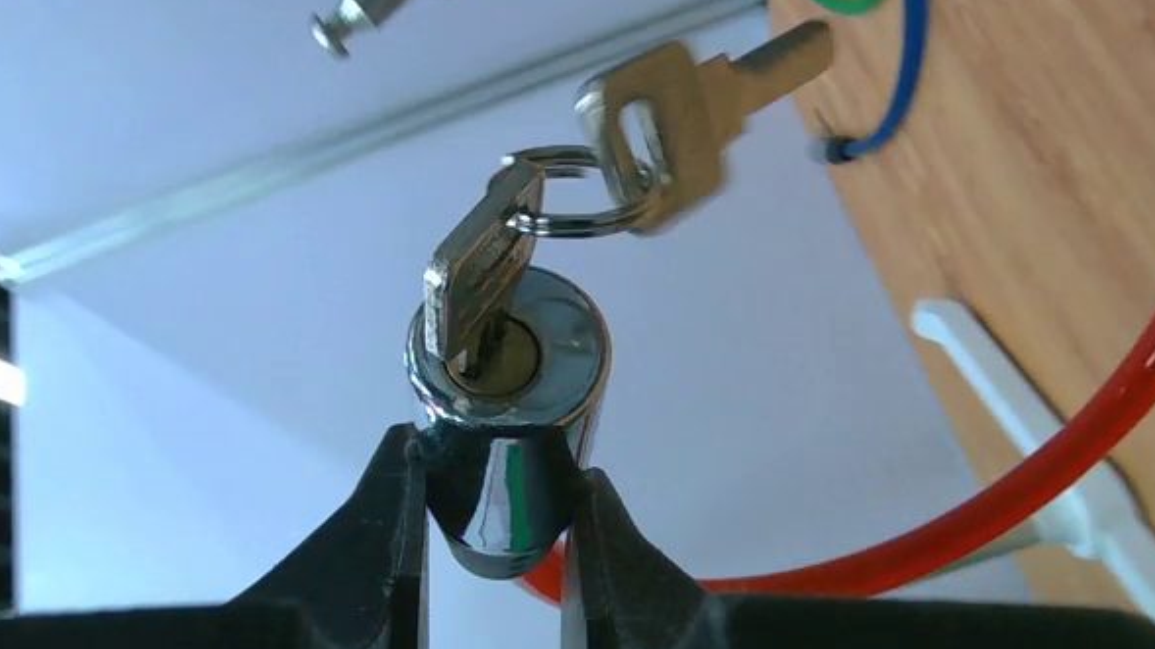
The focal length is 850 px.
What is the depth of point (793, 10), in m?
0.779
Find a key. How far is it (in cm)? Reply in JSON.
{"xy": [473, 273], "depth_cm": 10.9}
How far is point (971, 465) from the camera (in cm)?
70.0
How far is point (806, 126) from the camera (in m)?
0.860
